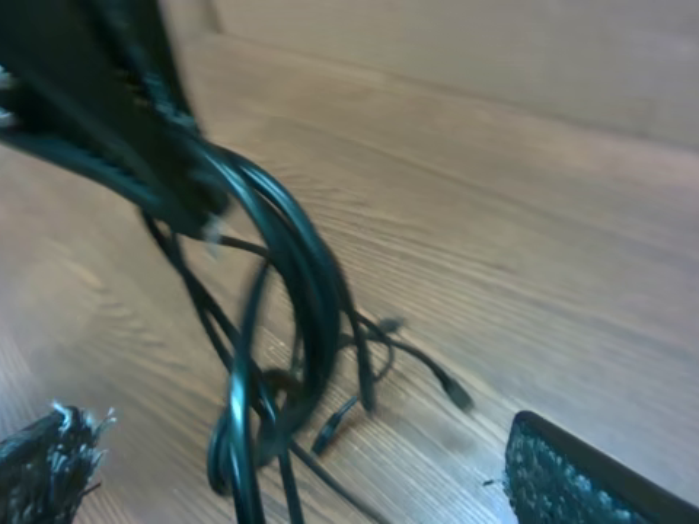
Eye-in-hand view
1. How far off is pixel (603, 79) from whoever took this picture? I need it in mm. Use a full sentence.
From the viewpoint of this photo, pixel (603, 79) is 579 millimetres away.
2. Depth to pixel (581, 261), please. I need it in mm. Use a full sentence.
The camera sees pixel (581, 261) at a depth of 491 millimetres.
3. Work out whether pixel (367, 465) or pixel (609, 45) is the more distant one. Use a full sentence.
Between pixel (367, 465) and pixel (609, 45), the more distant from the lens is pixel (609, 45).
4. Which one is closer to the lens, pixel (197, 57) or pixel (40, 153), in this image? Use a full sentence.
Of pixel (197, 57) and pixel (40, 153), the camera is closer to pixel (40, 153).
5. How far is pixel (686, 299) from me, looking through this camera? I need it in mm. Use a full sentence.
Pixel (686, 299) is at a depth of 450 millimetres.
